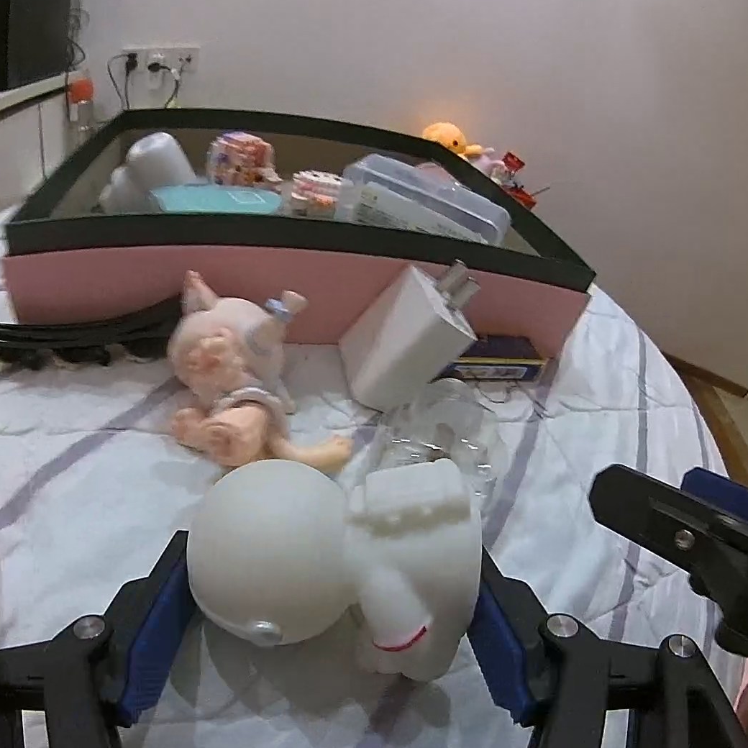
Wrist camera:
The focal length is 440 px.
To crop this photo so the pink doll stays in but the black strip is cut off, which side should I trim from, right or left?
left
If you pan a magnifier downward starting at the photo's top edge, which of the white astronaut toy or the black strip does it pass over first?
the black strip
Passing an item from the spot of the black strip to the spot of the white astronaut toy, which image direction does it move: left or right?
right
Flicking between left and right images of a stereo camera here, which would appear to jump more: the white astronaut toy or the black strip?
the white astronaut toy
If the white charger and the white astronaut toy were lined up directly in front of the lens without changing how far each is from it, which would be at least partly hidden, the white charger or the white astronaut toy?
the white charger
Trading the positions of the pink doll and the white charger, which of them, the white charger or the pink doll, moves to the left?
the white charger
